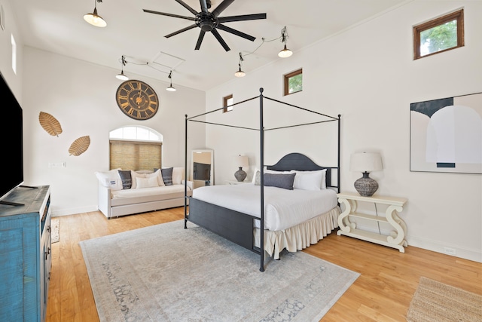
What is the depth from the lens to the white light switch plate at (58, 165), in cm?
440.0
